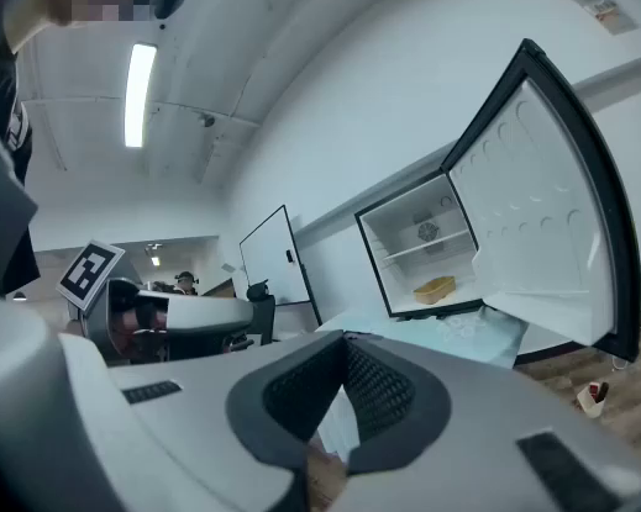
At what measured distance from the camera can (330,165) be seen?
4.623ft

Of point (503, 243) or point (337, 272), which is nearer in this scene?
point (503, 243)

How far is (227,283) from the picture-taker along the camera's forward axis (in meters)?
3.472

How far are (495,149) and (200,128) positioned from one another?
3.093m

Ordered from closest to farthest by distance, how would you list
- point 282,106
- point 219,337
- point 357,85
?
point 219,337 < point 357,85 < point 282,106

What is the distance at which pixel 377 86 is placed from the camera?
976 mm

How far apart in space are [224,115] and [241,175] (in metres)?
0.975

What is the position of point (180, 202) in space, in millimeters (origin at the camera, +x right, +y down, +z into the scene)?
(-2437, -856, 2797)

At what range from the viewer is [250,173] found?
7.982 feet

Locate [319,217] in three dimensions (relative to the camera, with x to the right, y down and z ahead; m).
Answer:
(-0.014, -0.330, 1.584)

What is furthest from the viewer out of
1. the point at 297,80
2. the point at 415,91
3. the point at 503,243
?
the point at 297,80

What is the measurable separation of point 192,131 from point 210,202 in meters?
1.350

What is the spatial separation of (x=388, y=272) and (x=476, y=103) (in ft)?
3.459

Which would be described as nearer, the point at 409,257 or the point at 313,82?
the point at 409,257

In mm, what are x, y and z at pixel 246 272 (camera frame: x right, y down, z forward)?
(-1020, 229, 2522)

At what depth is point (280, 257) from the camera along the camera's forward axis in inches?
71.28

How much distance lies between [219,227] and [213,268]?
1.079 m

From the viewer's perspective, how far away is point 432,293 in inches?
22.99

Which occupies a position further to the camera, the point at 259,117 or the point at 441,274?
the point at 259,117

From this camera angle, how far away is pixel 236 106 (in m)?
1.735

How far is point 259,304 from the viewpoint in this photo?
5.480ft

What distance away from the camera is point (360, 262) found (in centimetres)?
150.0

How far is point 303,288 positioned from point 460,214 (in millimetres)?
1317
